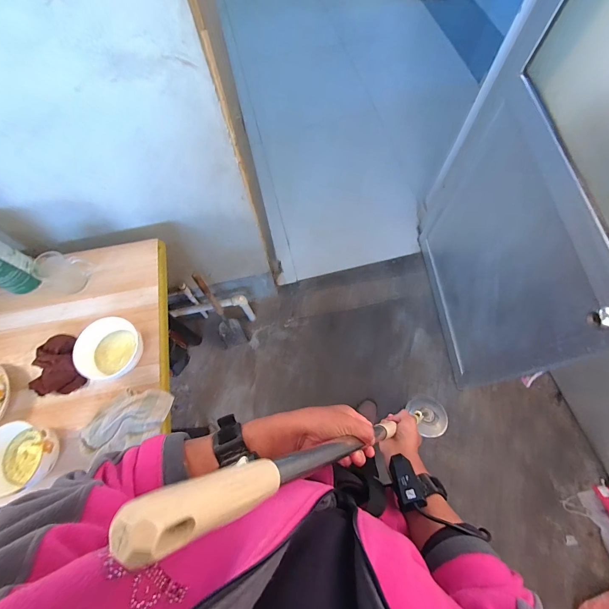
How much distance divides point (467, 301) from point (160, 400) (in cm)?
110.9

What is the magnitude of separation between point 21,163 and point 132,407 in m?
0.606

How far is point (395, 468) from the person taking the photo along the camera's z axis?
43.2 cm

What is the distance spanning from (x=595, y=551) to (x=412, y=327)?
1032 mm

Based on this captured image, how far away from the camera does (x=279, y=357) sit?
4.665 feet

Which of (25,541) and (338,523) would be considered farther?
(338,523)

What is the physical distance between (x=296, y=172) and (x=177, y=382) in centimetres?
133.2

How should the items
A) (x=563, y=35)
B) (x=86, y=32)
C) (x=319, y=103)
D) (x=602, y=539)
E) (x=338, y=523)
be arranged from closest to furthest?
(x=338, y=523) → (x=86, y=32) → (x=563, y=35) → (x=602, y=539) → (x=319, y=103)

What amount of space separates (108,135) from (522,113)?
1.027 metres

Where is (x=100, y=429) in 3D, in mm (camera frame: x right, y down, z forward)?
(-409, 254, 620)

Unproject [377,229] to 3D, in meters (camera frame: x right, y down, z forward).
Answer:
(0.460, -0.464, 1.904)

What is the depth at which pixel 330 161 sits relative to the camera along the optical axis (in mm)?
1957

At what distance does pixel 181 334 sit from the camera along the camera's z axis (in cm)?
142.0

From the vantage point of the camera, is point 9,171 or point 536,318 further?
point 536,318

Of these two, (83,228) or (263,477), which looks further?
(83,228)

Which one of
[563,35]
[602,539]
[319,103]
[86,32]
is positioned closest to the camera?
[86,32]

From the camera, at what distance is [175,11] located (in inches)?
20.59

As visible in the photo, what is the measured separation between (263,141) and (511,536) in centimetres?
219.3

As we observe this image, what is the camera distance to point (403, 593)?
224 millimetres

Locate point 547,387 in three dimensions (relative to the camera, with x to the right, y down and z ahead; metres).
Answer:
(1.006, 0.344, 1.224)

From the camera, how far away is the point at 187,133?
70.1 cm

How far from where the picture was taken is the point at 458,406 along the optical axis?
127.3 cm

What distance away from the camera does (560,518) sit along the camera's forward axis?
1.114m
